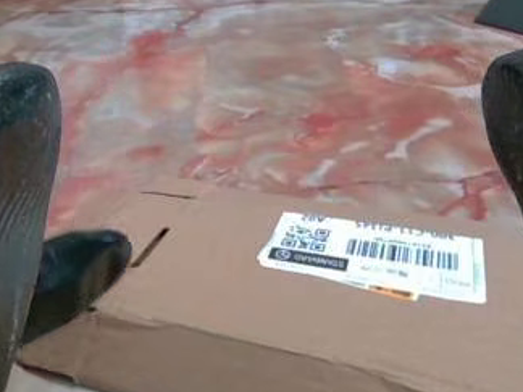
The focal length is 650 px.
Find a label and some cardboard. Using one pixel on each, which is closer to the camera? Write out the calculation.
Label: at (409, 263), depth ~ 30.0 cm
Cardboard: at (338, 371), depth ~ 24.5 cm
Compare the depths: 24.5 < 30.0
Closer to the camera: cardboard
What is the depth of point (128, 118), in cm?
47.7
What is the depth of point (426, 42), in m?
0.583
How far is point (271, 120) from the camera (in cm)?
45.6
